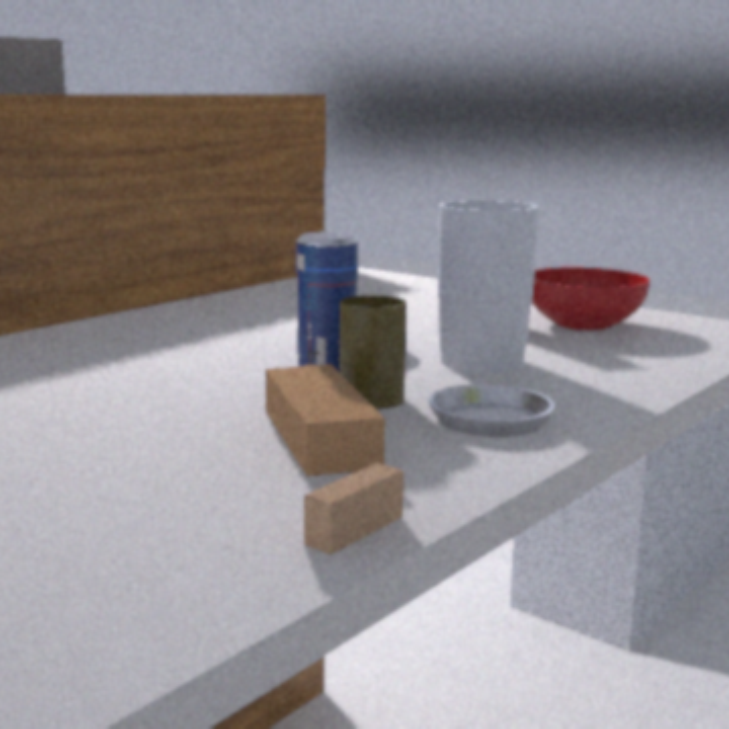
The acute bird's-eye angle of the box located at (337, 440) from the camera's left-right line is 73 deg.
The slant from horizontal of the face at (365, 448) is 90 deg.
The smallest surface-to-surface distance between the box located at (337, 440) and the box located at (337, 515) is 6.4 cm.
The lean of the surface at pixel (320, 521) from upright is 0 deg.
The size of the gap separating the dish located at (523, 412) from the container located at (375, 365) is 2.9 cm.
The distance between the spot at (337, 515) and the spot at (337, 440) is 12.1 cm.
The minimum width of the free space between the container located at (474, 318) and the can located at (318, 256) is 9.6 cm.
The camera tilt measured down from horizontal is 15 deg.
